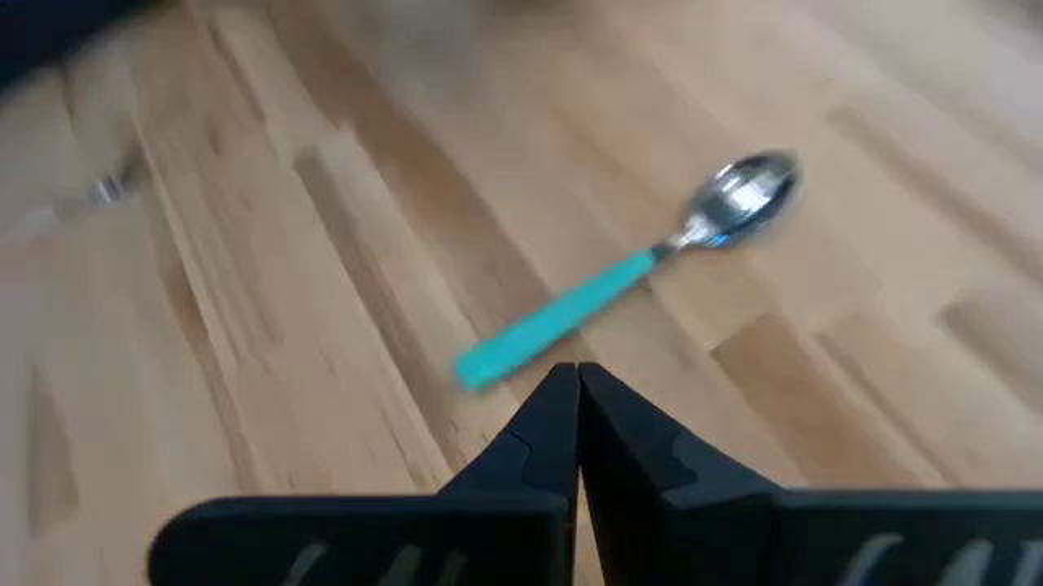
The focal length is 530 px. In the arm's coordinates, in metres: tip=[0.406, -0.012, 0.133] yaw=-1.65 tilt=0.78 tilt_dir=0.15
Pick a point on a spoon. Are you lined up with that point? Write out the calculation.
Spoon: pixel (737, 202)
Going straight down, the gripper lands at: (623, 455)
Gap right in the picture ≈ 0.067 m
Gap up in the picture ≈ 0.123 m
Picture right, in the arm's axes = (cos(yaw), sin(yaw)) = (cos(-1.65), sin(-1.65)) = (-0.079, -0.997)
Picture up, in the arm's axes = (-sin(yaw), cos(yaw)) = (0.997, -0.079)
Move = gap right * picture right + gap up * picture up = 0.067 * (-0.079, -0.997) + 0.123 * (0.997, -0.079) = (0.117, -0.077) m
Target = tip + move = (0.406, -0.012) + (0.117, -0.077) = (0.523, -0.089) m
Length of the move = sqrt(0.117^2 + (-0.077)^2) = 0.140 m
Lined up (within 0.02 m)? 0.140 >= 0.02, so no
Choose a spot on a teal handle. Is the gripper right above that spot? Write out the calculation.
Teal handle: pixel (497, 355)
Going straight down, the gripper lands at: (623, 455)
Gap right in the picture ≈ -0.057 m
Gap up in the picture ≈ 0.047 m
Picture right, in the arm's axes = (cos(yaw), sin(yaw)) = (cos(-1.65), sin(-1.65)) = (-0.079, -0.997)
Picture up, in the arm's axes = (-sin(yaw), cos(yaw)) = (0.997, -0.079)
Move = gap right * picture right + gap up * picture up = -0.057 * (-0.079, -0.997) + 0.047 * (0.997, -0.079) = (0.051, 0.053) m
Target = tip + move = (0.406, -0.012) + (0.051, 0.053) = (0.457, 0.041) m
Length of the move = sqrt(0.051^2 + 0.053^2) = 0.074 m
Lined up (within 0.02 m)? 0.074 >= 0.02, so no
